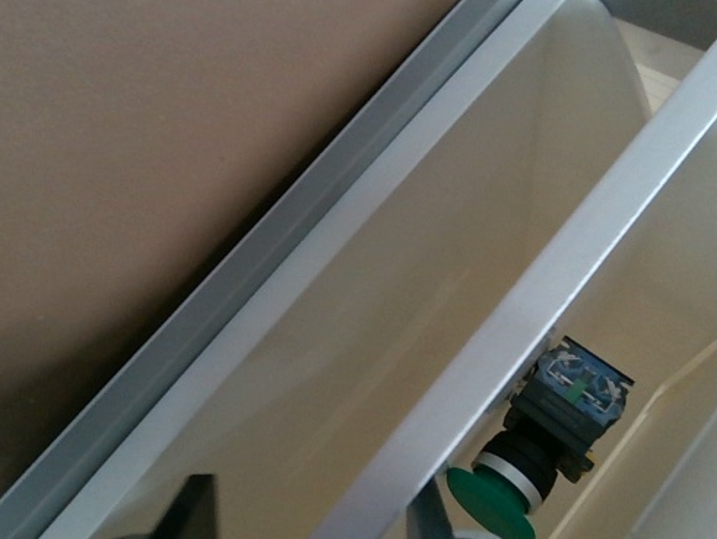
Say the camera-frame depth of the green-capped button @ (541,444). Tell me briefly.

Measured from the camera, the green-capped button @ (541,444) is 21.7cm away.

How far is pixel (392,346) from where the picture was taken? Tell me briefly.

The camera's distance to pixel (392,346) comes out to 23.0cm.

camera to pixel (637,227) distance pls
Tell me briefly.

By my estimate, pixel (637,227) is 25.5cm from the camera.

